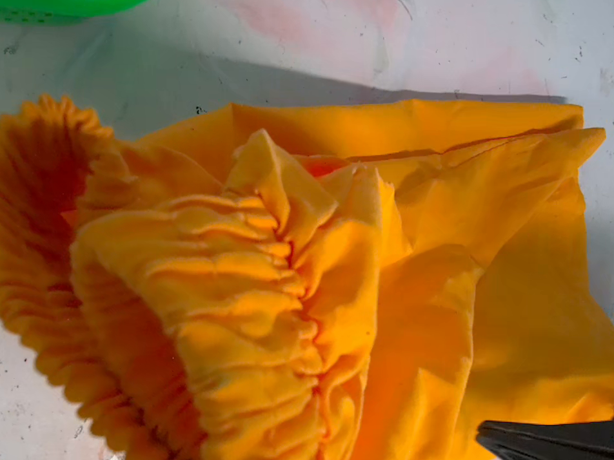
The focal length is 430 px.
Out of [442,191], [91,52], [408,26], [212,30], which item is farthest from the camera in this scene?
[408,26]

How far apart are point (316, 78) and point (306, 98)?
1.7 centimetres

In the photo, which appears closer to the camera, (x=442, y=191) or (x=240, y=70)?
(x=240, y=70)

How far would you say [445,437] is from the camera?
24.5 centimetres

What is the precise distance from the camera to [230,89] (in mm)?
295

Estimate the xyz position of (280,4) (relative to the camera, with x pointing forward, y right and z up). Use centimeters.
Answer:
(31.7, -2.0, 13.8)

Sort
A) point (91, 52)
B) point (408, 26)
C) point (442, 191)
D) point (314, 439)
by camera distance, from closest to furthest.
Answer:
point (314, 439)
point (91, 52)
point (442, 191)
point (408, 26)

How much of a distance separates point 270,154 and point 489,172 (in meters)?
0.295

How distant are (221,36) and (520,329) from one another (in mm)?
290

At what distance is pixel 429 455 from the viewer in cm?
24.3

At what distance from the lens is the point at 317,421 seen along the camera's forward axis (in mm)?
82

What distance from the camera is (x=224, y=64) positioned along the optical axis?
0.963ft

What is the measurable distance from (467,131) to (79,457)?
1.134ft

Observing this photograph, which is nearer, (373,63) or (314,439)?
(314,439)

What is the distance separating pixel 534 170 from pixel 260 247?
34.3 cm

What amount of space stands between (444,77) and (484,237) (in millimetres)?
130

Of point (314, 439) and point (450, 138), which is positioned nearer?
point (314, 439)

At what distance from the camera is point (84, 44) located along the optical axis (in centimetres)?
25.2

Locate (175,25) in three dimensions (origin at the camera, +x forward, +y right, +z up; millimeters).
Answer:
(279, -82, 114)

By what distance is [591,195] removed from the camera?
486 mm

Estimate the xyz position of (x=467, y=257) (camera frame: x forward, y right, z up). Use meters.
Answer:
(0.326, 0.114, -0.022)

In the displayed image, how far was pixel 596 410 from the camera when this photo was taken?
31.1 centimetres

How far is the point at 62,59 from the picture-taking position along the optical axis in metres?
0.245
